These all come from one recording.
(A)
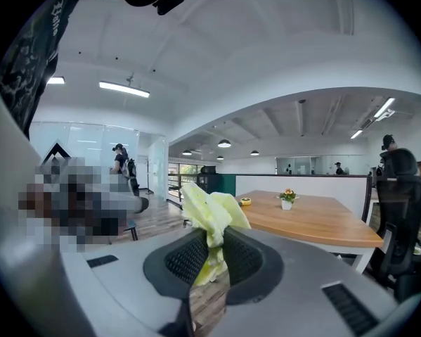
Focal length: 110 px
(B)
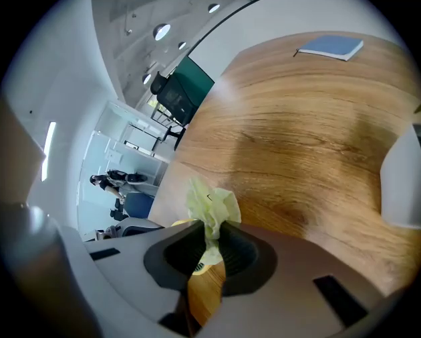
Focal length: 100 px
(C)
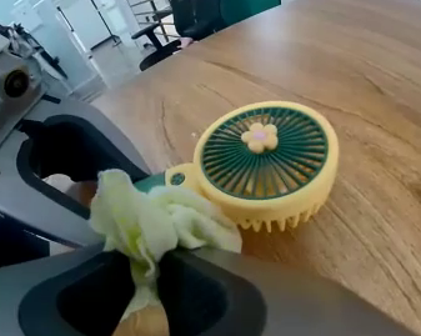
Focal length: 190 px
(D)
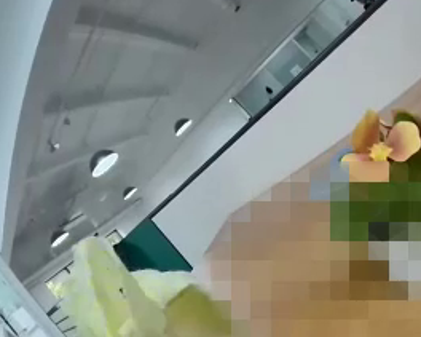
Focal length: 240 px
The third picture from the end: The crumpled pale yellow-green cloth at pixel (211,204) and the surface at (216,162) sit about 0.4 ft from each other.
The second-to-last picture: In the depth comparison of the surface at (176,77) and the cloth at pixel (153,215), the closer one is the cloth at pixel (153,215).
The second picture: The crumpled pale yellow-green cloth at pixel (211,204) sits 0.3 ft from the camera.
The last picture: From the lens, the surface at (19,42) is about 4.0 ft away.
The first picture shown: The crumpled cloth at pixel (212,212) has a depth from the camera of 0.3 ft.
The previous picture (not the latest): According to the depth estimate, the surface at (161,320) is 0.3 ft from the camera.
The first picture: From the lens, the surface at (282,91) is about 4.1 ft away.
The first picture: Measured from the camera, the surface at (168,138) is 12.5 ft away.
